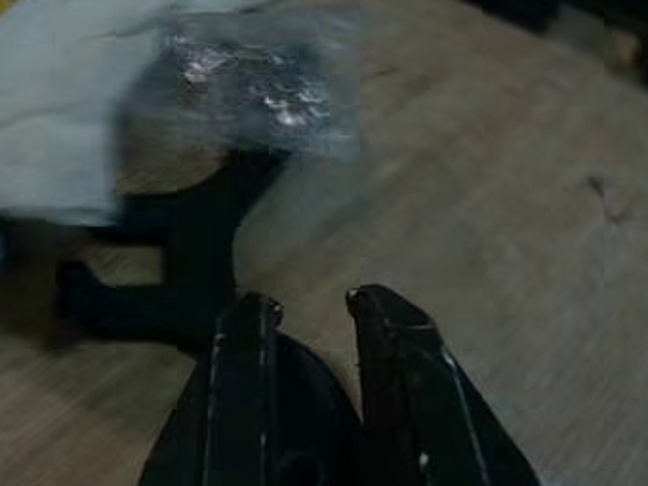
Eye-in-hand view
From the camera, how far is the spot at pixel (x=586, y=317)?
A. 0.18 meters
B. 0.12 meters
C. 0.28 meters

A

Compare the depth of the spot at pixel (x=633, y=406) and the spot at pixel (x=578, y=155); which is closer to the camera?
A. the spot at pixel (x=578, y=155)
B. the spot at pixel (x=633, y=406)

B

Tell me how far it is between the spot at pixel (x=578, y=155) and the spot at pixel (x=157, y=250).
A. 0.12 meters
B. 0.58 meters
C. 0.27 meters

A

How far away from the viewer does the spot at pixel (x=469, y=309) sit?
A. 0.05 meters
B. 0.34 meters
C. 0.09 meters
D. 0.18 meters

D

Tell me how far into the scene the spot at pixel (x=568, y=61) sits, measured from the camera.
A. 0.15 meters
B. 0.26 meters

B

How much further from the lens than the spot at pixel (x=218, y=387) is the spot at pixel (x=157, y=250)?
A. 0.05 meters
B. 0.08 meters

B

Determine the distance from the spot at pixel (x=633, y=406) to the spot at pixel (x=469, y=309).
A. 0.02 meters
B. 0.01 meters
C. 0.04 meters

C

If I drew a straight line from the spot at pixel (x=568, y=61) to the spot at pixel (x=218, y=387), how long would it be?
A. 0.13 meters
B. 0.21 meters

B

